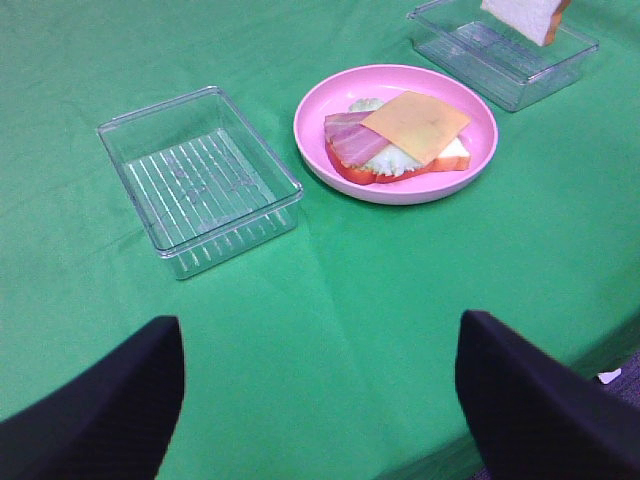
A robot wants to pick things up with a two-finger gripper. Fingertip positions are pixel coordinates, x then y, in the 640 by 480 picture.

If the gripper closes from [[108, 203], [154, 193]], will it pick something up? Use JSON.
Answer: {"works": true}

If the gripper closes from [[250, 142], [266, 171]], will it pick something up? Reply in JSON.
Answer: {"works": false, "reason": "too_narrow"}

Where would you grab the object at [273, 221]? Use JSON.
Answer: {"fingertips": [[236, 165], [278, 148]]}

